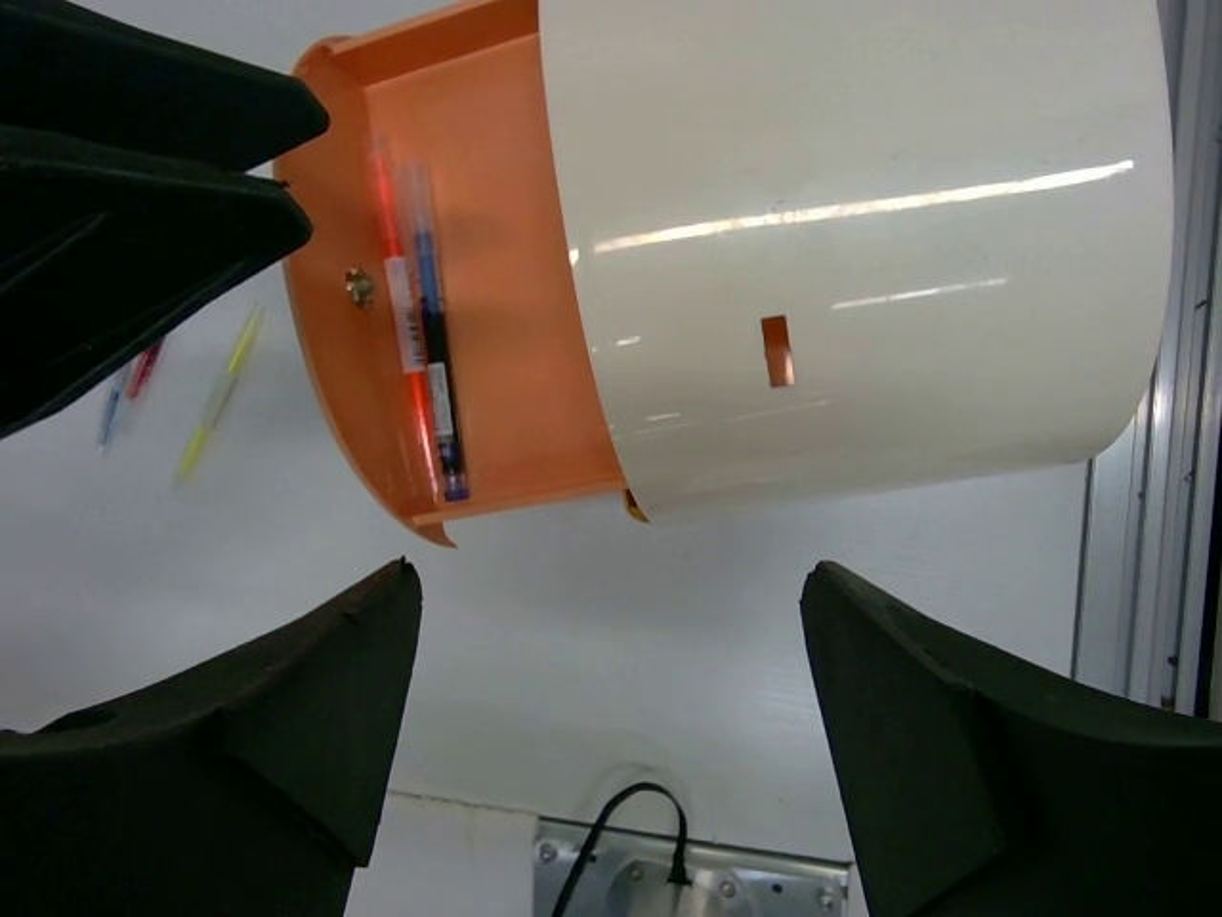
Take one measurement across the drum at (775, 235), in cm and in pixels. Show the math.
True size ≈ 26.4 cm
Opposite edges: (288, 290), (1171, 191)
Apparent size = √((1171 - 288)² + (290 - 191)²) = 889 px
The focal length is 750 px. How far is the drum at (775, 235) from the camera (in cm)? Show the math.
Distance = focal length · true size / apparent size = 750 · 26.4 / 889 = 22.3 cm
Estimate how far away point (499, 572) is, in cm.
50.3
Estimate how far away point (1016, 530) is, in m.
0.431
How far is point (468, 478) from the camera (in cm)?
31.4
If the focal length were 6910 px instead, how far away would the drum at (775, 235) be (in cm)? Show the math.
Distance = focal length · true size / apparent size = 6910 · 26.4 / 889 = 205.2 cm
